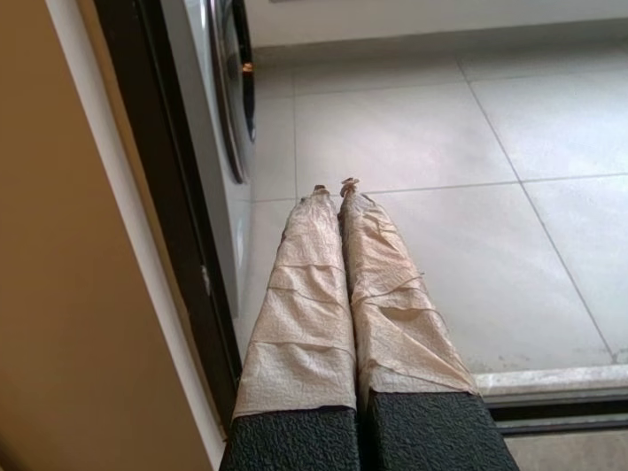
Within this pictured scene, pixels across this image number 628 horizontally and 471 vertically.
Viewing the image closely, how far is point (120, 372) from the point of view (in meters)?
0.590

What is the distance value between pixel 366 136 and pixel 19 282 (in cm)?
118.4

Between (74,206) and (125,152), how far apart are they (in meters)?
0.075

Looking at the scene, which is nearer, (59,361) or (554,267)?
(59,361)

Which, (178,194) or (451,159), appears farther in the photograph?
(451,159)

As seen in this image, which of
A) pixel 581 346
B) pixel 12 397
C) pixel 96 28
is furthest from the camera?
pixel 581 346

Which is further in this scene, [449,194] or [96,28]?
[449,194]

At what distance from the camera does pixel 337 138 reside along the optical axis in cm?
157.2

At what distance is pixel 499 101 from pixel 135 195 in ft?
4.487

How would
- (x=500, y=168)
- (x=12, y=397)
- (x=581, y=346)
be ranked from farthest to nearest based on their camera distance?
(x=500, y=168) > (x=581, y=346) > (x=12, y=397)

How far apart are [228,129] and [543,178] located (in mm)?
846

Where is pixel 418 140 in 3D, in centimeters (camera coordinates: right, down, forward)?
(27.5, -24.9, 154.4)

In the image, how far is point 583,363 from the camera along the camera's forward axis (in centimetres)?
103.9

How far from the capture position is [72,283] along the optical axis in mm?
507

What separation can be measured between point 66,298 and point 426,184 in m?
1.042

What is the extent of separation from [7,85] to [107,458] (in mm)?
489

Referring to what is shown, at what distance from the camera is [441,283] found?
1.195 metres

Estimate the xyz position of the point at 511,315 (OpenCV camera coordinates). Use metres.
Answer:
(0.379, 0.155, 1.124)

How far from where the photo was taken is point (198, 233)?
59.6 centimetres

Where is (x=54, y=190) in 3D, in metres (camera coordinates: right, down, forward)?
(-0.203, -0.035, 0.445)

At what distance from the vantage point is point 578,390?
97.3cm

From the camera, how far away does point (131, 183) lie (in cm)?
51.2

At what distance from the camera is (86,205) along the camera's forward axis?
0.457 meters
